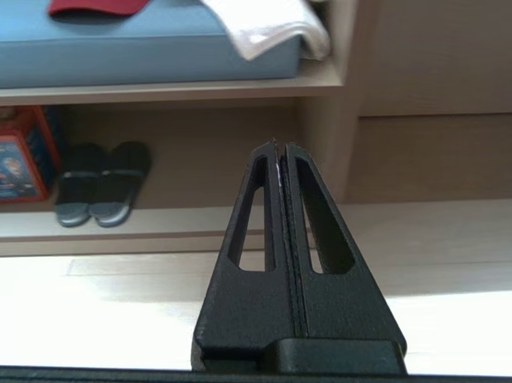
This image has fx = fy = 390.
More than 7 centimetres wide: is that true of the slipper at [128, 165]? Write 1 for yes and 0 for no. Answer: 1
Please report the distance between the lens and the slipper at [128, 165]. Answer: 985 millimetres.
